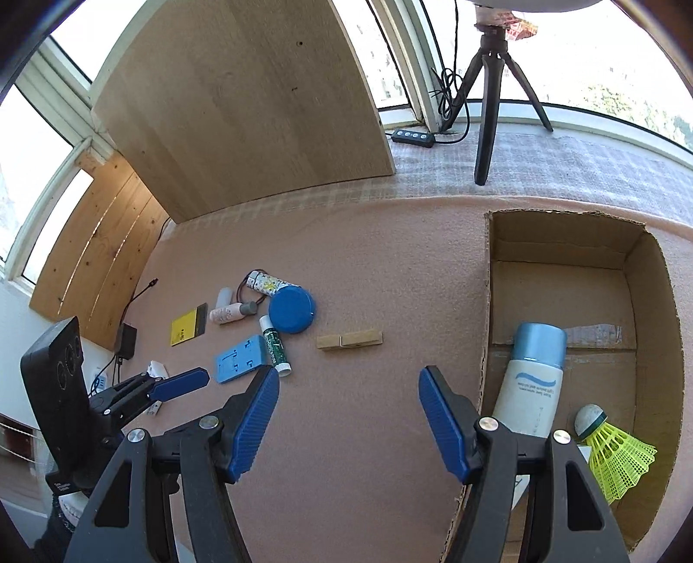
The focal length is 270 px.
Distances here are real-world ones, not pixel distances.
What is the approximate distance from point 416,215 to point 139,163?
58.5 cm

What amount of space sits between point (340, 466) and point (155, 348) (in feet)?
1.269

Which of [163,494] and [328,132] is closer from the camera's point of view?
[163,494]

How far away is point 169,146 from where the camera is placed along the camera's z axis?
1.145ft

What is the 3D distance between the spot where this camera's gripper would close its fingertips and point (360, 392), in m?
0.102

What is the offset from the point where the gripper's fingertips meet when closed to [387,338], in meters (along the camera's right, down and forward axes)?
(0.034, -0.004, 0.104)

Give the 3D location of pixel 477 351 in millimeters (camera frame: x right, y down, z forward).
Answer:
(106, 41, 197)

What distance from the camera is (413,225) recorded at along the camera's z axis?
27.3cm

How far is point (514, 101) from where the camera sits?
0.888 feet

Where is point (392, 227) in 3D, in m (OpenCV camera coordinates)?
(0.049, -0.081, 0.283)

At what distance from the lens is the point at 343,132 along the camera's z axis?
0.935 ft

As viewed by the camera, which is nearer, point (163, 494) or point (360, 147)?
point (163, 494)

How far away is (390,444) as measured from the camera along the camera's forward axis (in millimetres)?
193

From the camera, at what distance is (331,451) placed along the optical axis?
208 millimetres

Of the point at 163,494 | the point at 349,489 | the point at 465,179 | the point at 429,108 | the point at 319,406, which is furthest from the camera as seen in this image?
the point at 429,108

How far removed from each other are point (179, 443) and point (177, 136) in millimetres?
487

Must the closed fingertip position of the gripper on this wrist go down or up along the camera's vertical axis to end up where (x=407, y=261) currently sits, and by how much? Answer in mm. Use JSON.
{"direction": "up", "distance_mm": 75}

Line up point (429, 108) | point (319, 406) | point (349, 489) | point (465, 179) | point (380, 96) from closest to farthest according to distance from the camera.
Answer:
point (349, 489) < point (319, 406) < point (465, 179) < point (429, 108) < point (380, 96)

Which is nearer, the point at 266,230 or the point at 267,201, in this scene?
the point at 266,230

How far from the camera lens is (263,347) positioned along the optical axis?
0.911ft

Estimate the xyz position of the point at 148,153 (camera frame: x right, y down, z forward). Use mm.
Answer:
(-407, -300, 369)

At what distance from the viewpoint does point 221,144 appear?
0.335 meters

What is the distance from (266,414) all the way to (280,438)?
6.48 inches

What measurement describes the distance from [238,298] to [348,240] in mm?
162

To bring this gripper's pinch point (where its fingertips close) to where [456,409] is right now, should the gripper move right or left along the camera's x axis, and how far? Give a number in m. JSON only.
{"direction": "right", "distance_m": 0.036}

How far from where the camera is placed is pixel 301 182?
0.372 m

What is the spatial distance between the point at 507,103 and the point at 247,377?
0.538 metres
